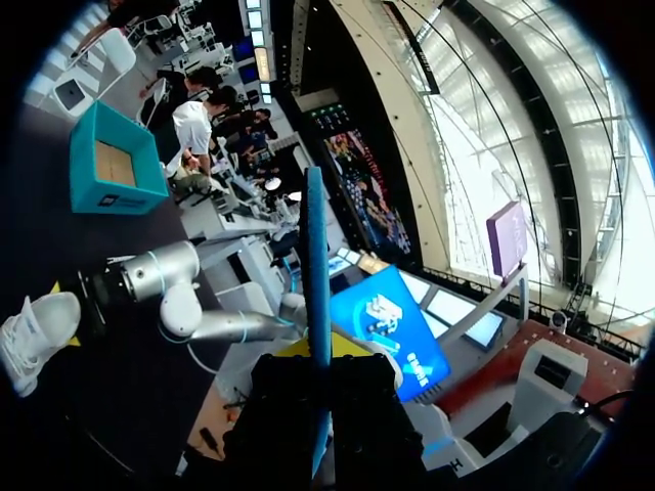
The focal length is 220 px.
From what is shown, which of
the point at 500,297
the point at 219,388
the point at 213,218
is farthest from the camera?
the point at 213,218

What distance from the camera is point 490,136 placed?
3.437 meters

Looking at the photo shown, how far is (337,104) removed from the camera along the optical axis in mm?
6159

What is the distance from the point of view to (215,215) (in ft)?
7.536

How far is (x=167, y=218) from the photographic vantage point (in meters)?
0.764

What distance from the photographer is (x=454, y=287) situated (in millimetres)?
4501

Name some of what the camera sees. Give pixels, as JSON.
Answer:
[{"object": "insole", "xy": [315, 266]}]

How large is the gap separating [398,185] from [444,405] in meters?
6.105

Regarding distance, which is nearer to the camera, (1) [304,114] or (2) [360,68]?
(2) [360,68]

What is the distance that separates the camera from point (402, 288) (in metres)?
1.583

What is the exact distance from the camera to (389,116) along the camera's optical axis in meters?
5.009

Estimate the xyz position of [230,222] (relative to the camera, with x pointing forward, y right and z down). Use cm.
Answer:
(270.7, -127.8, -37.6)

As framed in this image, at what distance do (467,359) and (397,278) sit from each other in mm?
1639

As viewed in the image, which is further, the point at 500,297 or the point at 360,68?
the point at 360,68

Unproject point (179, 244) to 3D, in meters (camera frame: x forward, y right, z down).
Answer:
(0.421, -0.339, -0.013)

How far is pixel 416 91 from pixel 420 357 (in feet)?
20.698

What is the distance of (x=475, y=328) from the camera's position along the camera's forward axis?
225.1cm

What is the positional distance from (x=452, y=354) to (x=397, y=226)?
516.6 cm
